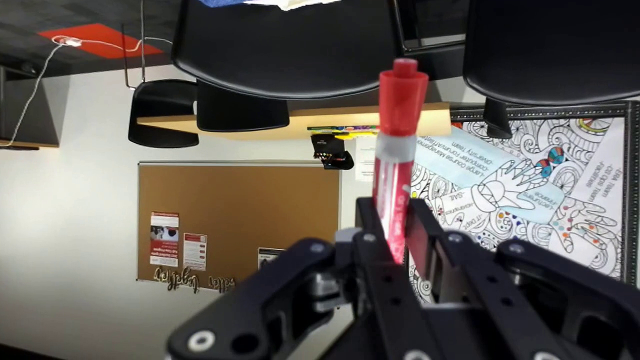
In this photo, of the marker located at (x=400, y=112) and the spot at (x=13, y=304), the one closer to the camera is the marker located at (x=400, y=112).
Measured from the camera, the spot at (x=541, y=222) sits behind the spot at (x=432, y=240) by 1.94 metres.
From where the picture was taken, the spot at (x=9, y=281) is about 3.35 metres away.
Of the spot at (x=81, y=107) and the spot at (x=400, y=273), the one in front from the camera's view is the spot at (x=400, y=273).
